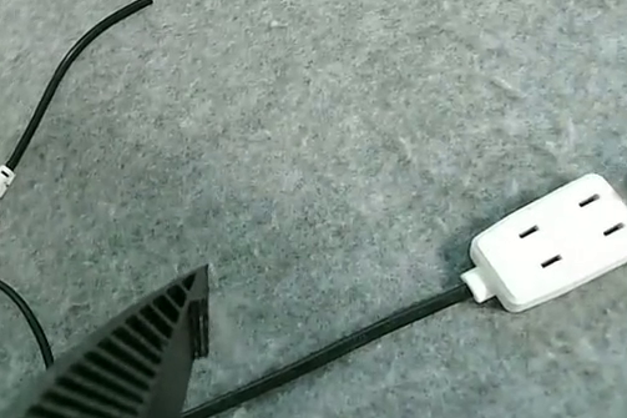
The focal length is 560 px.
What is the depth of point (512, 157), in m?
0.219
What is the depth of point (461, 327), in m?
0.201
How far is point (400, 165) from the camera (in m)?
0.231
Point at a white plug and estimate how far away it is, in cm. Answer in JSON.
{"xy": [571, 237], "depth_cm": 18.6}
